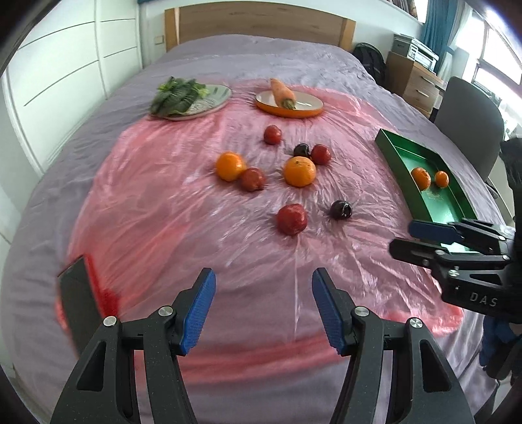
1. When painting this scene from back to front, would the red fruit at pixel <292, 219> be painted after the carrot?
Yes.
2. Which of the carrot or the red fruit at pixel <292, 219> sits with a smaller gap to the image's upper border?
The carrot.
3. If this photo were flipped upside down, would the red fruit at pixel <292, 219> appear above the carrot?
Yes.
